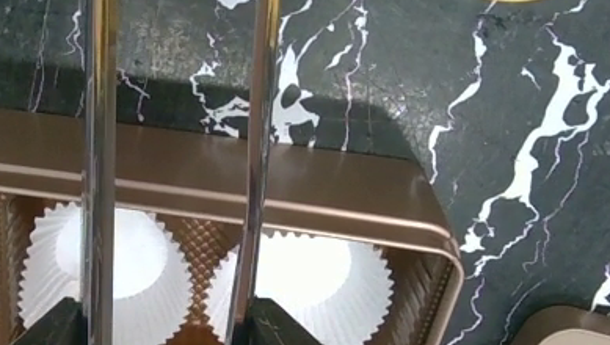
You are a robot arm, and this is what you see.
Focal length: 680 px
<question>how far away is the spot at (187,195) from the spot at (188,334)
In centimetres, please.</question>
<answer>Around 9.2 cm, point to point.</answer>
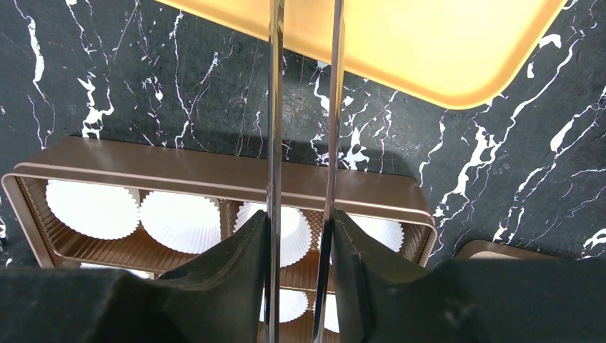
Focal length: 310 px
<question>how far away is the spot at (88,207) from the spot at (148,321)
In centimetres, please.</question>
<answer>Around 27.4 cm, point to point.</answer>
